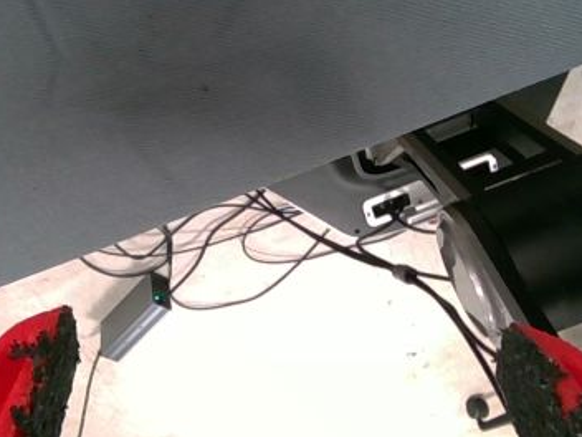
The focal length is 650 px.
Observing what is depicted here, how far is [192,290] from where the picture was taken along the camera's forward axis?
1.44 m

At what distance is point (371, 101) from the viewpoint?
199 mm

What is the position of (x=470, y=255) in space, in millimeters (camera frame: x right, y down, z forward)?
(135, 27, 503)

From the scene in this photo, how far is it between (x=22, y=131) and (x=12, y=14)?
0.115 feet

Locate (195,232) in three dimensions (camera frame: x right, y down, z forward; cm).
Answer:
(-20.1, 2.9, 134.6)

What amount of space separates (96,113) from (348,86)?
7.4 cm

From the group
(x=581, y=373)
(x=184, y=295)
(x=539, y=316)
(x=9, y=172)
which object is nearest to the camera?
(x=581, y=373)

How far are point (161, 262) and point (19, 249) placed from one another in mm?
1191

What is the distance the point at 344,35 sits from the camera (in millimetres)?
183

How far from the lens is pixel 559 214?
0.49 metres

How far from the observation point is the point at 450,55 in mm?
195

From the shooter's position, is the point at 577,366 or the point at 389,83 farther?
the point at 389,83

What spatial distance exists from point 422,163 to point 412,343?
3.694 feet

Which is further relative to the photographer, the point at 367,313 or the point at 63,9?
the point at 367,313

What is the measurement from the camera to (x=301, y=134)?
0.20 metres

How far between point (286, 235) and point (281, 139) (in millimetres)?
1205

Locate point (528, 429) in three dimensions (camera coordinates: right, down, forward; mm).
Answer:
(33, 29, 93)

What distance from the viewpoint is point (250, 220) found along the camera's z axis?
1.35 metres

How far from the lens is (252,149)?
0.20m

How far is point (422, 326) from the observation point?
169.6cm

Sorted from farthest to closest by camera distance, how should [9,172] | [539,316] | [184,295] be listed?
1. [184,295]
2. [539,316]
3. [9,172]

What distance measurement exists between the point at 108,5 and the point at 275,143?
0.07m

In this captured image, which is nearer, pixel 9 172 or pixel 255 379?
pixel 9 172
